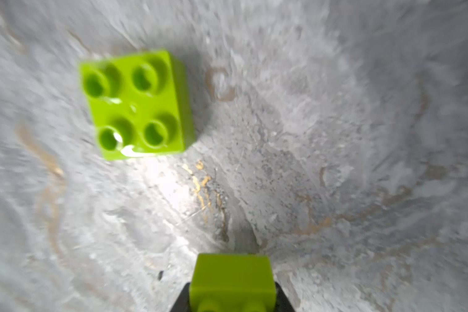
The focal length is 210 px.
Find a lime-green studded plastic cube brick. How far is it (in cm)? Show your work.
Position in the image: (233, 284)
Edge pixels: (190, 305), (273, 309)
Size in the image = sqrt((273 - 190)^2 + (309 - 305)^2) = 83 px
True size ≈ 3.2 cm
Depth = focal length * true size / size in the image = 210 * 3.2 / 83 = 8.1 cm
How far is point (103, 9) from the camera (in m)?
0.08
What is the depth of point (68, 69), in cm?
8.5
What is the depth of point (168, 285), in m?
0.12
